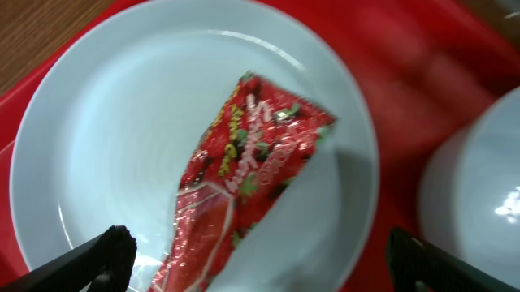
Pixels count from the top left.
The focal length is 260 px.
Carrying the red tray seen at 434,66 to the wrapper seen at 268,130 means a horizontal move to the left in the frame.
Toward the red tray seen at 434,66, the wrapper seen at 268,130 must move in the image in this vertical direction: up.
